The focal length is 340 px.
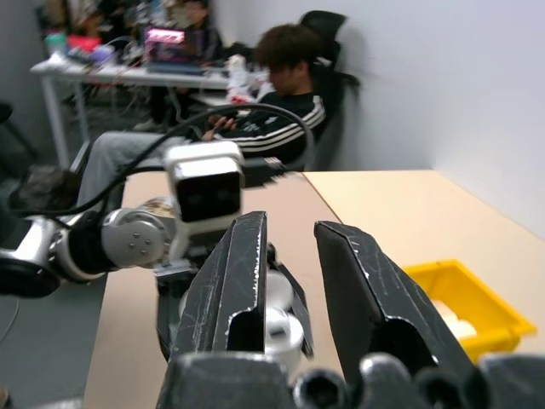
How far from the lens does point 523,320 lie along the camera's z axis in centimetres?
35.3

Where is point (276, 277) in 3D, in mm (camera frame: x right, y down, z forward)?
(5, 47, 215)

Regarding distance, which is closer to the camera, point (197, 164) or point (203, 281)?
point (203, 281)

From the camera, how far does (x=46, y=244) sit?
31.2 cm

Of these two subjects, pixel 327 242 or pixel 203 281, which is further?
pixel 327 242

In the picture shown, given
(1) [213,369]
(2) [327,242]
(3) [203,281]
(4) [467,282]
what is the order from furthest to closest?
1. (4) [467,282]
2. (2) [327,242]
3. (3) [203,281]
4. (1) [213,369]

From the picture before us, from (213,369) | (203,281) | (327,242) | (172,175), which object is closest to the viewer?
(213,369)

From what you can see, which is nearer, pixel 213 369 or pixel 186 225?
pixel 213 369

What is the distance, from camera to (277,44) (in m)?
1.083

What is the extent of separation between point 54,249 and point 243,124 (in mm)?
875

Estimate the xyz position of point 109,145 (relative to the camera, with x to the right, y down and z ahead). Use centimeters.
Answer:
(-55.4, -20.5, 116.8)

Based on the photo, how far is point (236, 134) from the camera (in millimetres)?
1102

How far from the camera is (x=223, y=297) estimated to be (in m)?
0.061

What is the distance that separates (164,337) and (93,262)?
0.563 ft

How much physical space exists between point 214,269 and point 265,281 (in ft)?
0.036

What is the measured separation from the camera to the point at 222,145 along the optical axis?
206mm

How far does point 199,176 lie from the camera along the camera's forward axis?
19.5 centimetres

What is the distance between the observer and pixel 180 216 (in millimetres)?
214

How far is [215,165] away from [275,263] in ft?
0.256

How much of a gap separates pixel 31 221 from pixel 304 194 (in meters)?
0.507

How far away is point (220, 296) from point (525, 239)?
2.514ft

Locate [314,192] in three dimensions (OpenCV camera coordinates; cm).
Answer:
(10.2, -2.6, 73.6)

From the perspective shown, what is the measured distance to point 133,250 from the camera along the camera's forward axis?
0.298m
